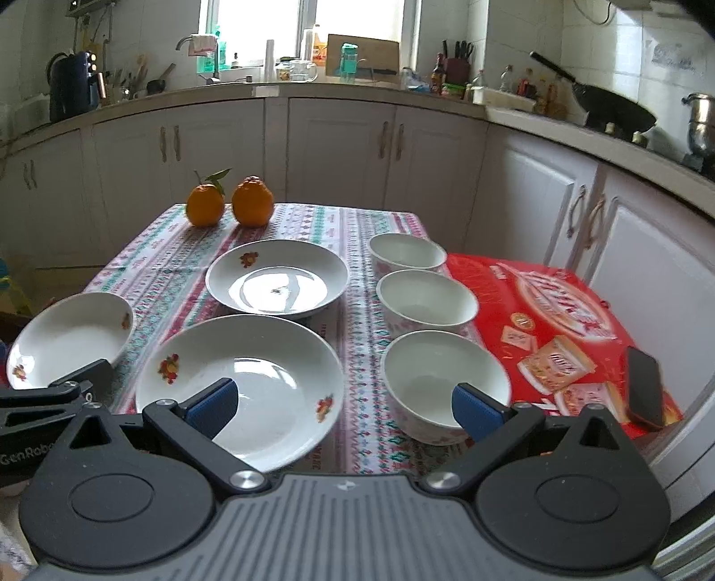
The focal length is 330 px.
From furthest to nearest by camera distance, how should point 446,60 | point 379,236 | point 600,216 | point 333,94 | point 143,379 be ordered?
point 446,60, point 333,94, point 600,216, point 379,236, point 143,379

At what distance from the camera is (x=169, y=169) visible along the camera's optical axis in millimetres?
1077

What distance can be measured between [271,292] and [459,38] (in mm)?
1671

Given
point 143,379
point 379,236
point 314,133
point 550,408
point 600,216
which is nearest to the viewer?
point 143,379

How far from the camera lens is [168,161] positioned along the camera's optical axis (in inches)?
41.61

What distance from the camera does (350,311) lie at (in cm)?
40.7

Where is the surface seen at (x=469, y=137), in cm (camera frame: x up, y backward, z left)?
(64.0, -108.1, -46.7)

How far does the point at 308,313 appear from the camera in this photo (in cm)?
35.5

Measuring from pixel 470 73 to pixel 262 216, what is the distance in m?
1.359

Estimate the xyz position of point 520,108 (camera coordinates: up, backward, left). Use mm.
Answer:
(779, -1001, -685)

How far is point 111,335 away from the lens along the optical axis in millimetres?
319

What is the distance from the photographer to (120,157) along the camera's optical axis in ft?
3.288

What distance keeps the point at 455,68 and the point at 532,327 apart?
4.682 ft

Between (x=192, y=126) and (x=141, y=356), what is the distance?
1.043 m

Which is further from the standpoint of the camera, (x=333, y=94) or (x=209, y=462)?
(x=333, y=94)

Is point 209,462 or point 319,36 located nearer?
point 209,462

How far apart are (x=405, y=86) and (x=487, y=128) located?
1.647 ft

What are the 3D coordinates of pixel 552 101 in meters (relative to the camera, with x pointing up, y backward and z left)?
(0.949, -1.095, -0.951)

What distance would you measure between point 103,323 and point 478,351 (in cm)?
42.0

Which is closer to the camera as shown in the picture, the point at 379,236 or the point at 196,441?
the point at 196,441

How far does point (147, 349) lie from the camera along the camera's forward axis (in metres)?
0.318

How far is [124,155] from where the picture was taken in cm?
100.4

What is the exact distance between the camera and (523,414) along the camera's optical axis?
0.082m
